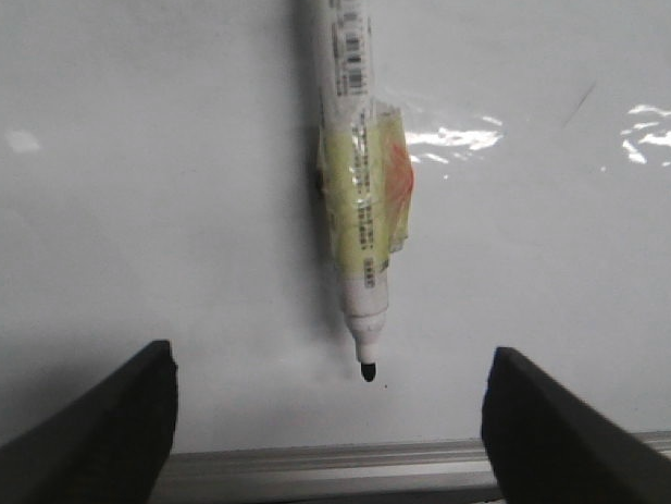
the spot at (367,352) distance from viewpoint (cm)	17.1
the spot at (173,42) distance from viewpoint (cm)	16.0
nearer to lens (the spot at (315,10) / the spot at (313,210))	spot at (315,10)
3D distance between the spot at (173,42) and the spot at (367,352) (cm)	11.2
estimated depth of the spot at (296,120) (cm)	16.9
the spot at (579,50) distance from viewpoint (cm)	17.0
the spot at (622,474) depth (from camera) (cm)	7.1
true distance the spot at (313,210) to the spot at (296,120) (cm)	3.0
